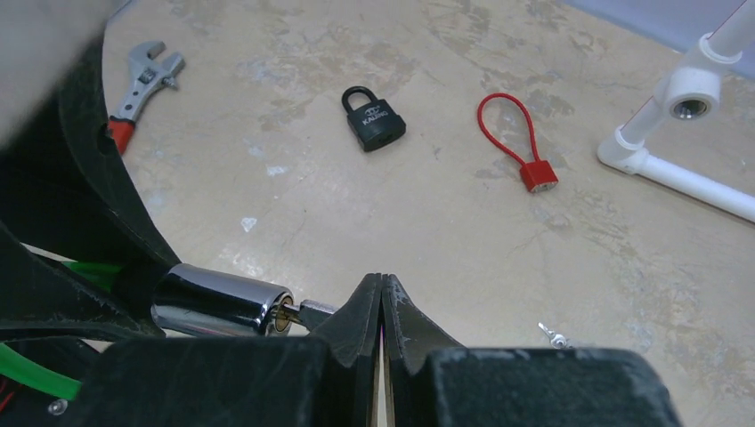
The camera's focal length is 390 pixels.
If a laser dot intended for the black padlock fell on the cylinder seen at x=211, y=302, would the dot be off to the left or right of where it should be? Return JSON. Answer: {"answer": "left"}
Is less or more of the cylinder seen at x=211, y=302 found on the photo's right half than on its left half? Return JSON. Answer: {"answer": "less"}
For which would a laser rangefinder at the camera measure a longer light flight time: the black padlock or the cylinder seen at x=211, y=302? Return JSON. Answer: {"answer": "the black padlock"}
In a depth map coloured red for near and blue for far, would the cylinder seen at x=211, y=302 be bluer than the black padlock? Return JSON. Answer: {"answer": "no"}
